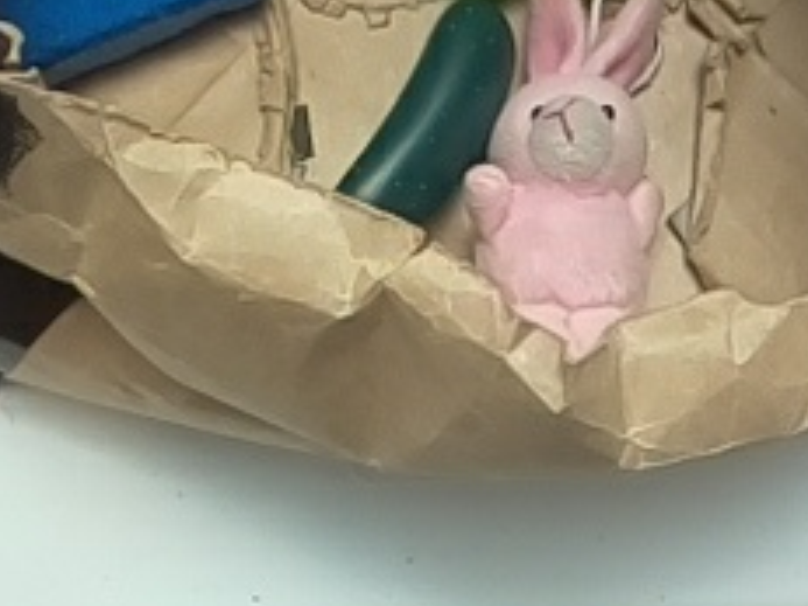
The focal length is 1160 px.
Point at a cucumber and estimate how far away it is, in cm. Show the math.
Position in the image: (431, 110)
Endpoints: (404, 89), (487, 140)
Apparent span = sqrt((487 - 404)^2 + (140 - 89)^2) = 97 px
Real span: about 2.3 cm
Depth = focal length * real span / apparent span = 1160 * 2.3 / 97 = 27.5 cm
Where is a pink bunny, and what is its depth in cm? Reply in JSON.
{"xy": [568, 169], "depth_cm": 25.9}
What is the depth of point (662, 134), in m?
0.29
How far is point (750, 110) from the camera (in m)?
0.29
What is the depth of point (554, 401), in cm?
16.7
